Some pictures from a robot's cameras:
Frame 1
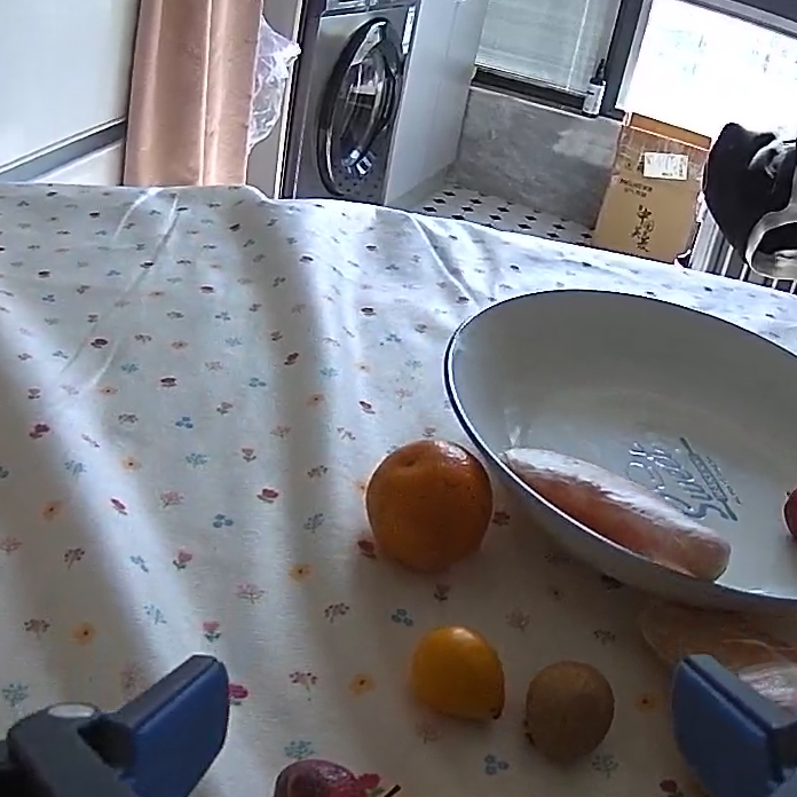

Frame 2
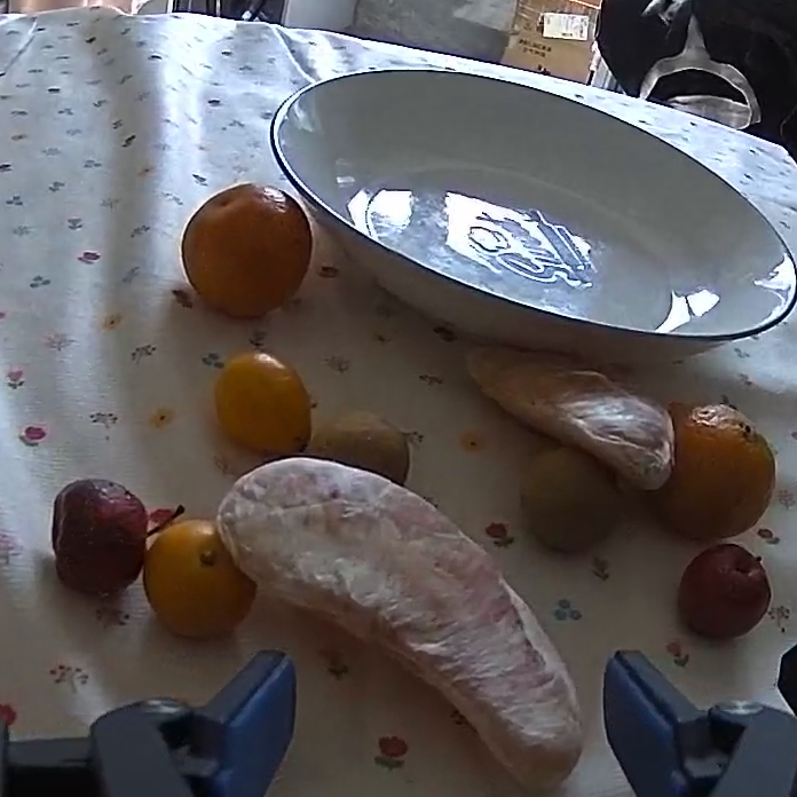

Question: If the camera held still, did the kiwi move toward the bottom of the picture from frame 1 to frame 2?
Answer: No

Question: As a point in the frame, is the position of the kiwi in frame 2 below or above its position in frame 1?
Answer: Above

